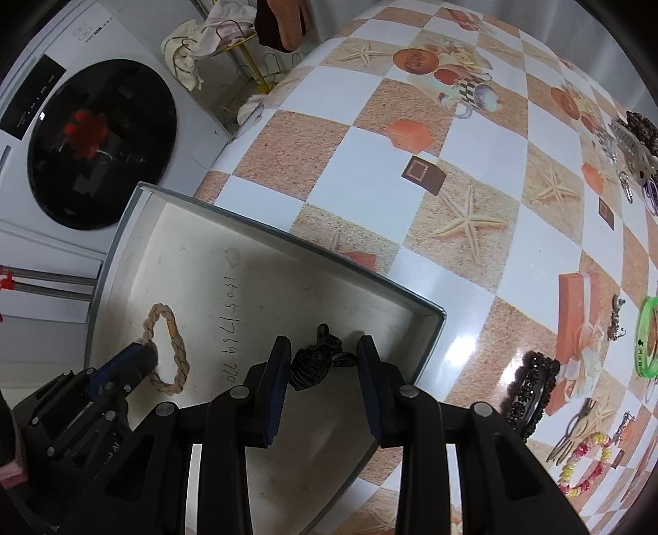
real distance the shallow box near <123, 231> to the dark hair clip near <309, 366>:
16 centimetres
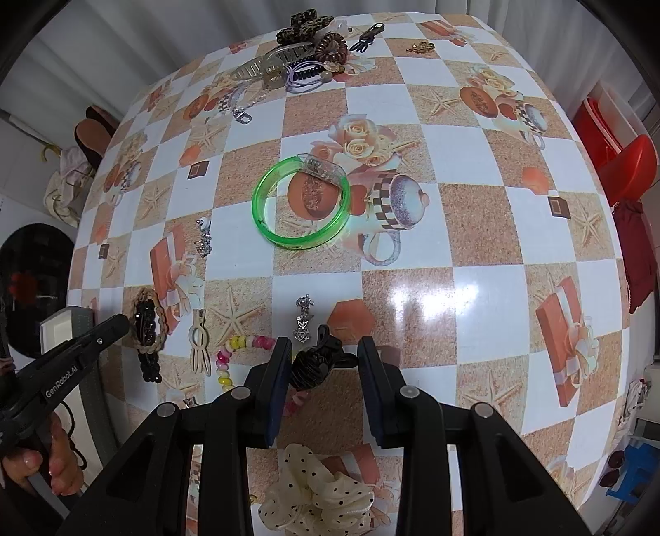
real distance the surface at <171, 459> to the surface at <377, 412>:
6 centimetres
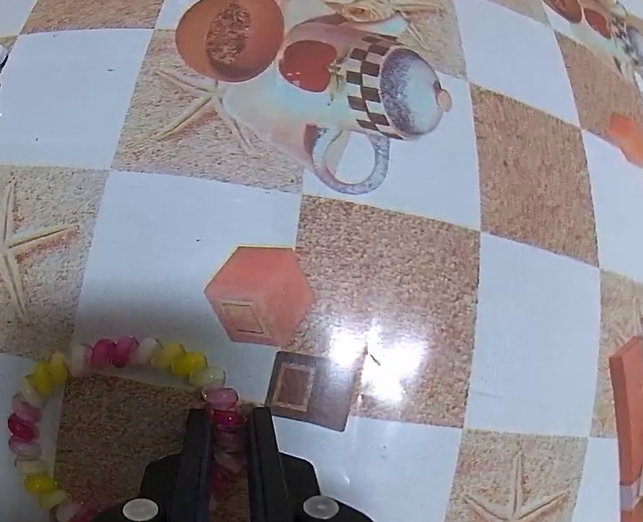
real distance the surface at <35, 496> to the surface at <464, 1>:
27 centimetres
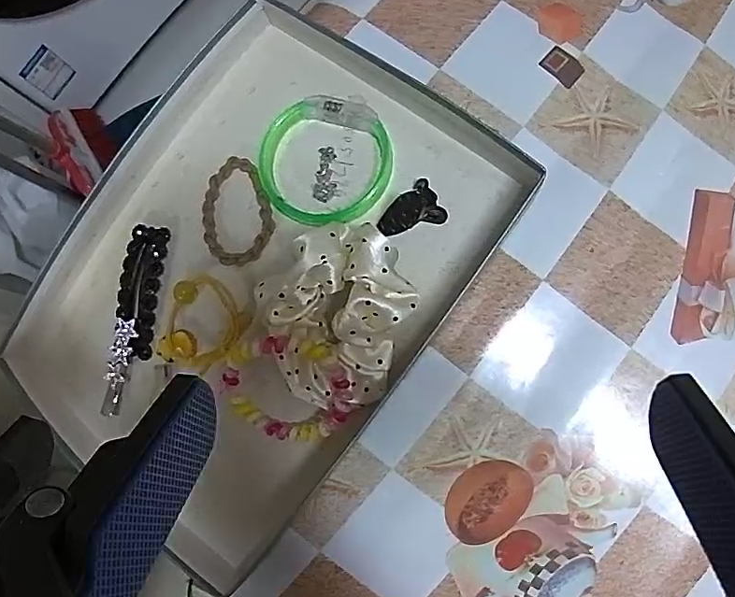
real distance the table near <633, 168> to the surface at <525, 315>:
11 centimetres
